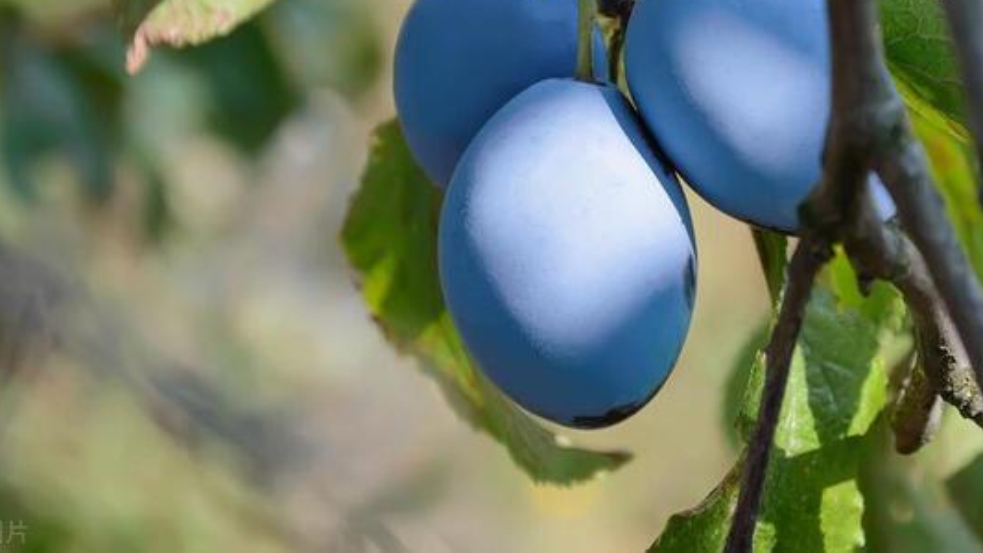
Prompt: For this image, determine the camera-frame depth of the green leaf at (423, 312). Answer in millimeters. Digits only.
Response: 366

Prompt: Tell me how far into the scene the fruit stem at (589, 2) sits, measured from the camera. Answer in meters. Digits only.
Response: 0.296

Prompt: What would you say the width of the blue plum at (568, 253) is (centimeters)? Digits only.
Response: 2.7

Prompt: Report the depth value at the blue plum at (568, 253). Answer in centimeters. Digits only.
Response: 27.8

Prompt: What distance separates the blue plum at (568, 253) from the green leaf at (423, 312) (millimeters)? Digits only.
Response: 91

